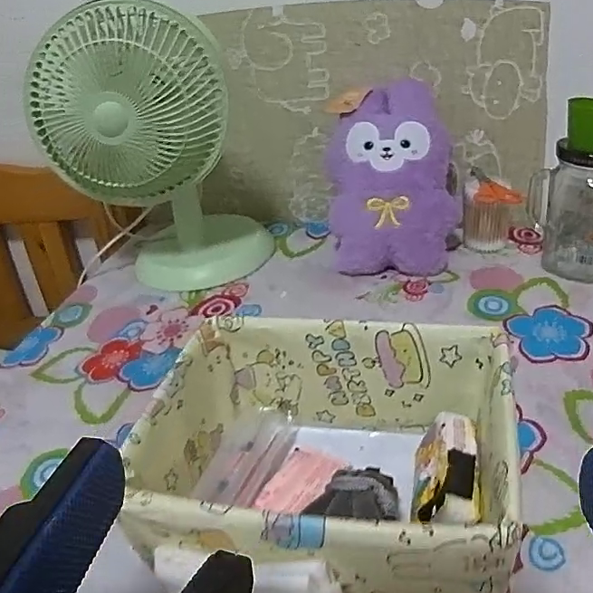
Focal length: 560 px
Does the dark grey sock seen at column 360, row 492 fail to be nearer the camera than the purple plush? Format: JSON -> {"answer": "no"}
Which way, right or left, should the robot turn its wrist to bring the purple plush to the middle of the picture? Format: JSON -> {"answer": "right"}
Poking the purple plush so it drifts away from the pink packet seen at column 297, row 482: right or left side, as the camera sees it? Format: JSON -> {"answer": "left"}
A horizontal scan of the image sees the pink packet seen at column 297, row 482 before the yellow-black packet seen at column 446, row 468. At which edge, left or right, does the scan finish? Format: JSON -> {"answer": "right"}
